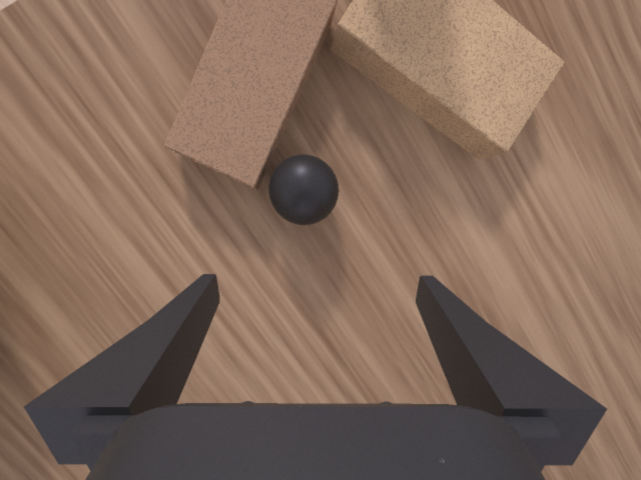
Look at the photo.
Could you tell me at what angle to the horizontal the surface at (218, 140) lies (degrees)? 0°
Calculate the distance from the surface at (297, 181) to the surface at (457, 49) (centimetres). 13cm
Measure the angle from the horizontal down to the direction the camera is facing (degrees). 81°
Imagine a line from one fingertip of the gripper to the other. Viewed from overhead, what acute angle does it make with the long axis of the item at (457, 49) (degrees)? 32°
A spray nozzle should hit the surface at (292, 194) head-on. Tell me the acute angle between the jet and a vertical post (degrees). 23°
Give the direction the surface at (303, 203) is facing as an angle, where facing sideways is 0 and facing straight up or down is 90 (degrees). 66°
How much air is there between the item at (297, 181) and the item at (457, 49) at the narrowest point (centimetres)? 7cm
